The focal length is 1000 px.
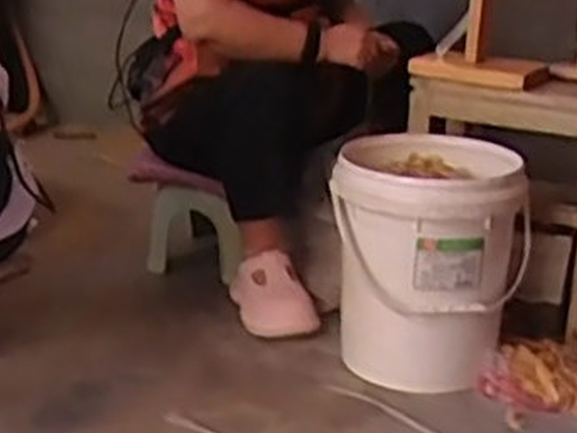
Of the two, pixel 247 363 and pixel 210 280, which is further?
pixel 210 280

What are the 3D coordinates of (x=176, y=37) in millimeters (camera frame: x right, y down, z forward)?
(-195, -311, 1727)

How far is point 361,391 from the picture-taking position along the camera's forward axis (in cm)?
154.2

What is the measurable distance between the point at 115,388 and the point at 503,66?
2.633ft

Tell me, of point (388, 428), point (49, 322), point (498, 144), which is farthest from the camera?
point (49, 322)

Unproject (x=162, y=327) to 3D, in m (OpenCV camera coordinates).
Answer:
(-0.225, 0.199, 1.782)

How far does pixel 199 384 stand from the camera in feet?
5.11

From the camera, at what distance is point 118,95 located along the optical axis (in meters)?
1.94

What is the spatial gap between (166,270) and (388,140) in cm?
57.1

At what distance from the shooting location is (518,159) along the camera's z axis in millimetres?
1589

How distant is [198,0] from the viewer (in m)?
1.66

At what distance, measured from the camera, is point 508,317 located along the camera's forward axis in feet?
5.84

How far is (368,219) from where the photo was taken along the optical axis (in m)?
1.47

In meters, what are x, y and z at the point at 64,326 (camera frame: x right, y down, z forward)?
(-0.429, 0.210, 1.908)

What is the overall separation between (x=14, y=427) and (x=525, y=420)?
28.71 inches

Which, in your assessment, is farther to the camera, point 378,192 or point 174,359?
point 174,359

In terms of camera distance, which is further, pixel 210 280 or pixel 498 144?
pixel 210 280

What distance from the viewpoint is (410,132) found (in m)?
1.68

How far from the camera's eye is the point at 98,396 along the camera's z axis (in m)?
1.50

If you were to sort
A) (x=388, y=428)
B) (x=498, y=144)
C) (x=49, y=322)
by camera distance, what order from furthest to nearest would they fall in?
1. (x=49, y=322)
2. (x=498, y=144)
3. (x=388, y=428)

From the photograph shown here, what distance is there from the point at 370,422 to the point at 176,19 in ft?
2.44

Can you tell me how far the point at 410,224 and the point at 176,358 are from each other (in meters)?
0.47

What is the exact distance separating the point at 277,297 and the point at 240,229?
13.8 centimetres
